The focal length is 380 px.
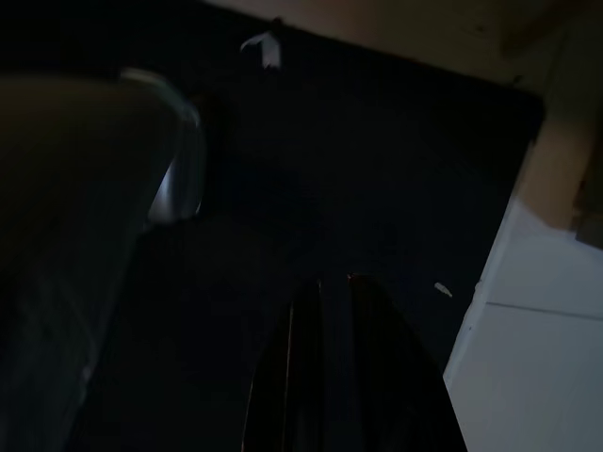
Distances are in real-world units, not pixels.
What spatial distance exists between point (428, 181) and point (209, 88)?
367 millimetres

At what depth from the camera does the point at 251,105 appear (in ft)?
1.884

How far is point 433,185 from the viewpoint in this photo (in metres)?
0.613

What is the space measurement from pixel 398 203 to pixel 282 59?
0.284 metres

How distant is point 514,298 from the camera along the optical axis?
2.174 ft

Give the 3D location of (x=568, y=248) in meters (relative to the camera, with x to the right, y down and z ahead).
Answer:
(0.452, 0.045, 0.645)

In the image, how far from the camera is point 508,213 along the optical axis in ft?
2.062

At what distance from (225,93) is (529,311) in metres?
0.627

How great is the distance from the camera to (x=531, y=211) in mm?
629

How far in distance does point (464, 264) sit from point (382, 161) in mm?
227

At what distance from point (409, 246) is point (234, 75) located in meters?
0.385

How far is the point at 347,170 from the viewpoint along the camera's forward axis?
603 millimetres

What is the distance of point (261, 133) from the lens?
58.5 cm

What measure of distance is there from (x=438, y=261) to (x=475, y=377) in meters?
0.238

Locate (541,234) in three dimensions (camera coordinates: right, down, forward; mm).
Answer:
(402, 23, 639)

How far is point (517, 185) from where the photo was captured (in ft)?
2.030

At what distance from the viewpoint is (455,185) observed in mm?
614

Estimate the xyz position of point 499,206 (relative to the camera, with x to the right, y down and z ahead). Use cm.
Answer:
(32.5, -2.4, 62.6)
